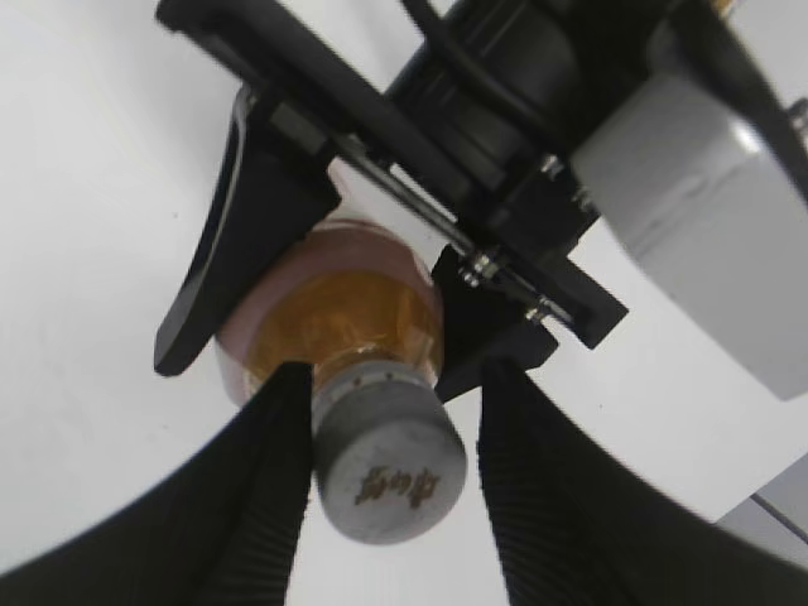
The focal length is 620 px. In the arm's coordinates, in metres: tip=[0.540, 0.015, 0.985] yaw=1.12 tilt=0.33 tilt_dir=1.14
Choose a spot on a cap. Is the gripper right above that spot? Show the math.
Cap: pixel (388, 467)
Going straight down, the gripper lands at: (401, 409)
Offset right in the picture ~ -0.006 m
Offset up in the picture ~ -0.004 m
Picture right, in the arm's axes = (cos(yaw), sin(yaw)) = (cos(1.12), sin(1.12)) = (0.436, 0.900)
Picture up, in the arm's axes = (-sin(yaw), cos(yaw)) = (-0.900, 0.436)
Move = offset right * picture right + offset up * picture up = -0.006 * (0.436, 0.900) + (-0.004) * (-0.900, 0.436) = (0.001, -0.007) m
Goal = tip + move = (0.540, 0.015) + (0.001, -0.007) = (0.541, 0.008) m
Length of the move = sqrt(0.001**2 + (-0.007)**2) = 0.007 m
Lined up (within 0.02 m)? 0.007 < 0.02, so yes
